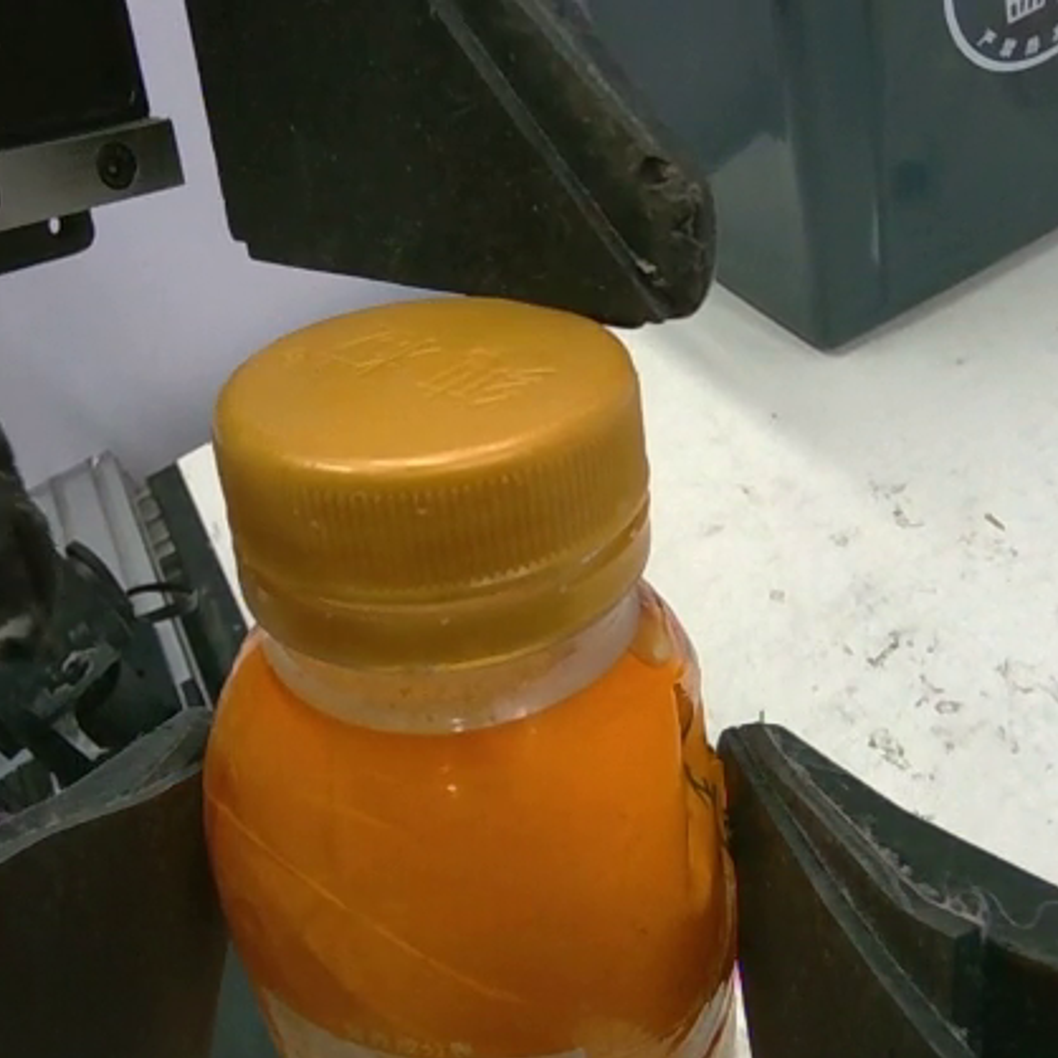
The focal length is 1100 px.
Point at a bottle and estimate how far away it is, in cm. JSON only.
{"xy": [477, 874], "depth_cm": 10.1}
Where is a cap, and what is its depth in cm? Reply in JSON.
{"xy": [434, 423], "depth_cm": 9.0}
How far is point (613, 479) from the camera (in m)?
0.094
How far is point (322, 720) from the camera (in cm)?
10.2
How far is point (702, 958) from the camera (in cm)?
11.6
